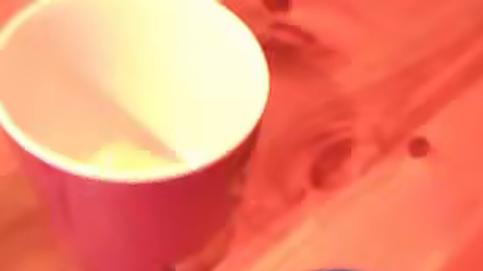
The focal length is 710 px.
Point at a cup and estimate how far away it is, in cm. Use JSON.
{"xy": [129, 85], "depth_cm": 25.7}
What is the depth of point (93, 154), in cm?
27.9
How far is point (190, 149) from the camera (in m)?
0.281
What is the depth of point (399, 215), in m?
0.299
